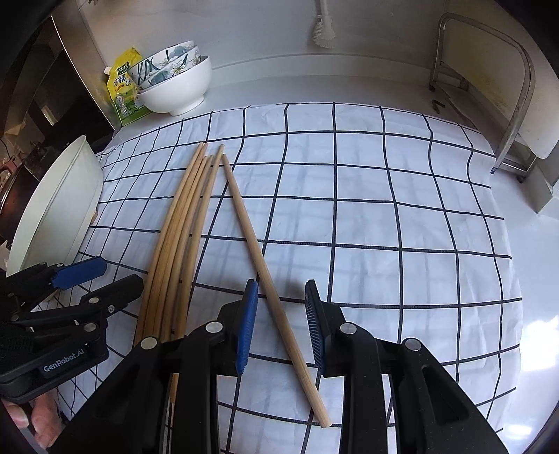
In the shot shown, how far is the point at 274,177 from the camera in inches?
6.95

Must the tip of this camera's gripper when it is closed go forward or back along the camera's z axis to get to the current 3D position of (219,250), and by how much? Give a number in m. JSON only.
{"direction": "forward", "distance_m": 0.024}

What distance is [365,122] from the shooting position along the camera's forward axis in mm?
165

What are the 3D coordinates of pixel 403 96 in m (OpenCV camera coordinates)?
(0.182, -0.212, 0.230)

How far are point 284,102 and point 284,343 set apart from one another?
0.279 metres

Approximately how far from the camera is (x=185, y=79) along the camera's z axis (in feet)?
0.723

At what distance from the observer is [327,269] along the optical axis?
133 mm

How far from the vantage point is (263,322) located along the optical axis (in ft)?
0.408

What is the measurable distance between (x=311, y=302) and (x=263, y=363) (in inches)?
2.06

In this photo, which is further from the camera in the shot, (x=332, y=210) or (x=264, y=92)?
(x=264, y=92)

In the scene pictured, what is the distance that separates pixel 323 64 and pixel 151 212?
1.123 ft

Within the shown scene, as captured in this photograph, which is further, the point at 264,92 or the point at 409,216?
the point at 264,92

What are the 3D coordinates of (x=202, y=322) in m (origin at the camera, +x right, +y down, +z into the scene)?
(-0.053, 0.056, 0.129)

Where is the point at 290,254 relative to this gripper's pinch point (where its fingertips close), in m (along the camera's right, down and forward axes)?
(0.005, -0.026, 0.013)

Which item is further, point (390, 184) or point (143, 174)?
point (143, 174)

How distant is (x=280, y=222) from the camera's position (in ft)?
0.510

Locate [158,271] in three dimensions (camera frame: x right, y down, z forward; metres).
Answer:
(-0.094, 0.026, 0.145)

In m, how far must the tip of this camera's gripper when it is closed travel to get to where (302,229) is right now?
0.049

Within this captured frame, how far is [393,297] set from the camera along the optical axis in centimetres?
11.6

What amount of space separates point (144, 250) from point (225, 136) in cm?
14.4

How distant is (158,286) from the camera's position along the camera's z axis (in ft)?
0.459

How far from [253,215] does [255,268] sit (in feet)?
0.139

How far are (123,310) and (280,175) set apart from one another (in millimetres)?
180

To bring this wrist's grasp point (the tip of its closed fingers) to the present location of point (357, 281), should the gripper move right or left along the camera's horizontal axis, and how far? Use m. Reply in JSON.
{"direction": "right", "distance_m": 0.047}

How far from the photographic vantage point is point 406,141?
0.158 m

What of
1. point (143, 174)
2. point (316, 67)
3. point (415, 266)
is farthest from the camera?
point (316, 67)

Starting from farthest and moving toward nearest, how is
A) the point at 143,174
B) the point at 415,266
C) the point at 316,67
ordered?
1. the point at 316,67
2. the point at 143,174
3. the point at 415,266
